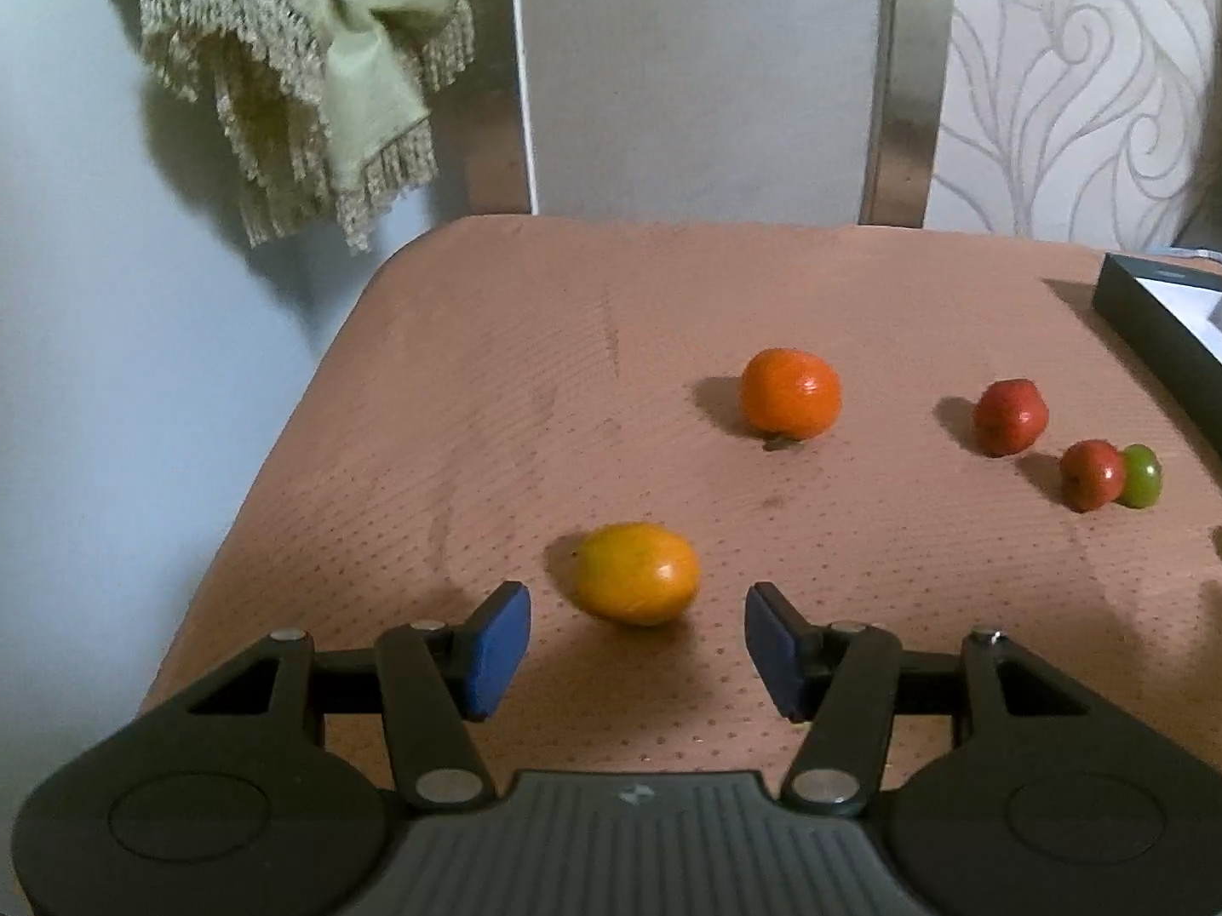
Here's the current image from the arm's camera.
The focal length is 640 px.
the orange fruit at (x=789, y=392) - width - 1.6 in
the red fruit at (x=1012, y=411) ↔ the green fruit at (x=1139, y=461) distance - 2.7 in
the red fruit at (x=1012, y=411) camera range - 9.4 in
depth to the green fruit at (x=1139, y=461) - 8.5 in
